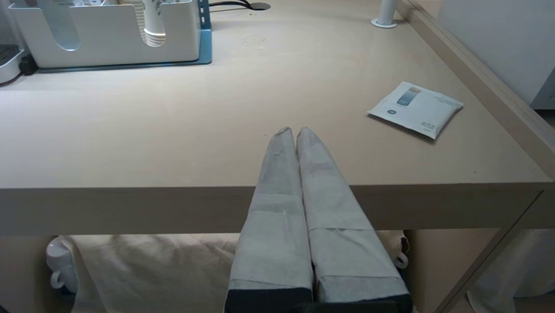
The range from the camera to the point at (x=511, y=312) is 776 millimetres.
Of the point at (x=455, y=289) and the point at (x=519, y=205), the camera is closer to the point at (x=519, y=205).
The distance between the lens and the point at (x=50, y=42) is 535 millimetres.
